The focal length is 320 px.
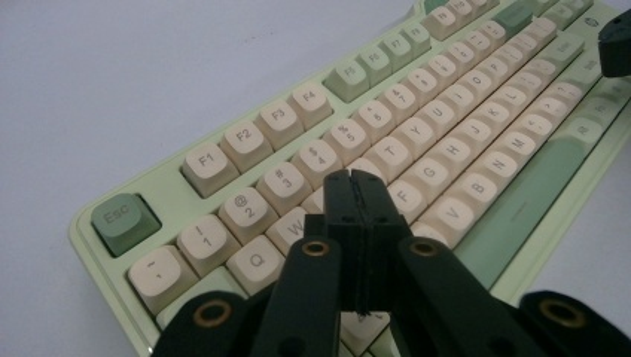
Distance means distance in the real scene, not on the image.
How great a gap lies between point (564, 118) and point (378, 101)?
102 mm

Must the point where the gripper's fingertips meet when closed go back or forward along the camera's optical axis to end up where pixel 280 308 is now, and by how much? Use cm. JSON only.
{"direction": "back", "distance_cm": 6.0}

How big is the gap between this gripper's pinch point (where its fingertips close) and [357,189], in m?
0.028

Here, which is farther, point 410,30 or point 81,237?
point 410,30

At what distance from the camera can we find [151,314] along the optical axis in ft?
0.362

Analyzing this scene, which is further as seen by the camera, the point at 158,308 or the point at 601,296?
the point at 601,296

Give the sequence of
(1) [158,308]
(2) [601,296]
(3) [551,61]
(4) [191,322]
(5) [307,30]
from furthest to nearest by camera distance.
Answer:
(5) [307,30] → (3) [551,61] → (2) [601,296] → (1) [158,308] → (4) [191,322]

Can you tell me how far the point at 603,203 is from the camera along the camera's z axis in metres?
0.173

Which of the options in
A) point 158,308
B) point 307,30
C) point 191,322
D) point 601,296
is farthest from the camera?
point 307,30

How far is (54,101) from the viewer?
0.201 m

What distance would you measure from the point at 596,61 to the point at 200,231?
9.63 inches

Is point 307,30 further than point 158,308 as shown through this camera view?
Yes

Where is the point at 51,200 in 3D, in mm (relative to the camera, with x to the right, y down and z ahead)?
(-135, 11, 163)

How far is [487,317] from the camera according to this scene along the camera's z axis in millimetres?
50

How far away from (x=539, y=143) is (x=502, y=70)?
52 mm

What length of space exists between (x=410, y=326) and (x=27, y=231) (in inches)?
7.08

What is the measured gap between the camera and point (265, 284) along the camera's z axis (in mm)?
114

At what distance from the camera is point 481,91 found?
17.5 cm

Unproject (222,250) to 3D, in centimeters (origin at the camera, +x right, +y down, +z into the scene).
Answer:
(-3.4, 2.6, 11.8)

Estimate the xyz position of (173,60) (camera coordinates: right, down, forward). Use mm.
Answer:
(-101, -84, 228)

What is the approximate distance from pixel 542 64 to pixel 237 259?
204mm

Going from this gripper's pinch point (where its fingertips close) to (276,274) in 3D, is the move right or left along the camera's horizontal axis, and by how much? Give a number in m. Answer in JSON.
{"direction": "left", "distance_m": 0.024}

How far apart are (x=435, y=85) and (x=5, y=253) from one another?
22.3 cm

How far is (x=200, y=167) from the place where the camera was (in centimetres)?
13.1

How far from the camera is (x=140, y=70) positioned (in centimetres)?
22.0

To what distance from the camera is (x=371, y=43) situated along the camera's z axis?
0.187 m

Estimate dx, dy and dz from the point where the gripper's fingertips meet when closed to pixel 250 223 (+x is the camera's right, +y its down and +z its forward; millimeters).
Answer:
(-34, 10, 9)
